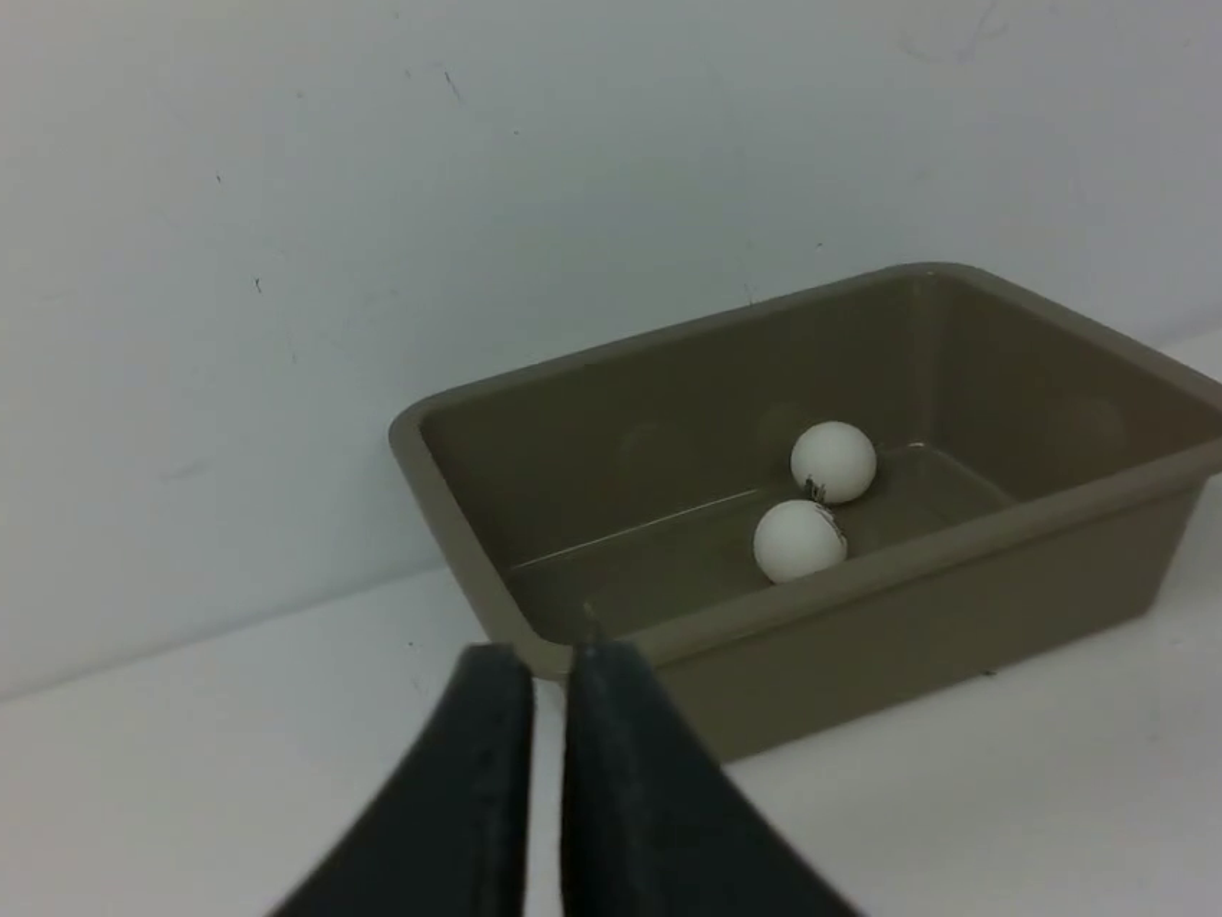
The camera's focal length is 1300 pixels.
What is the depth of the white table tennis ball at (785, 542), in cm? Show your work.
Physical size ≈ 3.6 cm
Opposite edges: (755, 554), (834, 523)
Apparent size = √((834 − 755)² + (554 − 523)²) = 85 px
Depth = focal length × physical size / apparent size = 1300 × 3.6 / 85 = 55.1 cm
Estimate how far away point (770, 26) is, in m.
0.583
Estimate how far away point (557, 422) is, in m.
0.601
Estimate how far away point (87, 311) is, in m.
0.533
